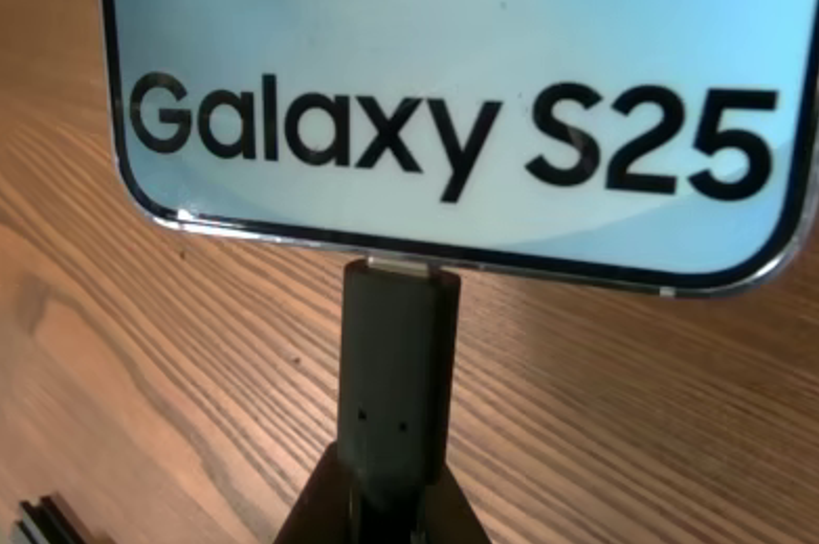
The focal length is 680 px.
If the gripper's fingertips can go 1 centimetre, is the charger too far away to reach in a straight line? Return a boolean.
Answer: True
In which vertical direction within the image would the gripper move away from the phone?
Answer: Down.
